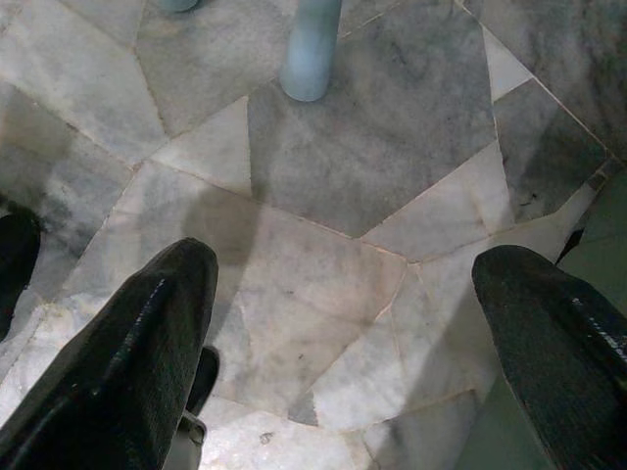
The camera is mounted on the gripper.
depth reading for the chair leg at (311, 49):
559 mm
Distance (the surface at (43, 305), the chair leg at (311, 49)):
547 mm
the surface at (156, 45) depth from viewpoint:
641 mm
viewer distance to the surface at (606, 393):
59 mm
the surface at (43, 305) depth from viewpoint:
592 mm
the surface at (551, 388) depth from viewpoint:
73 mm
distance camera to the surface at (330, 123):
674 mm
